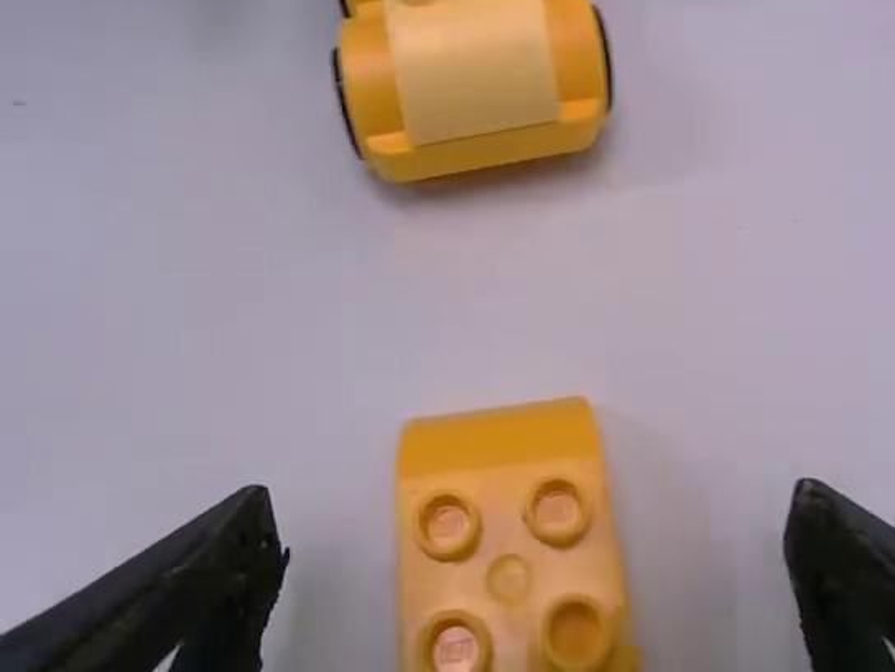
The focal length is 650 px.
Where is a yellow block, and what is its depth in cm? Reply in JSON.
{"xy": [510, 555], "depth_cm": 9.0}
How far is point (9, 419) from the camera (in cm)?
12.9
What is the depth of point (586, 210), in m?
0.148
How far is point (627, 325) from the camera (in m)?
0.132
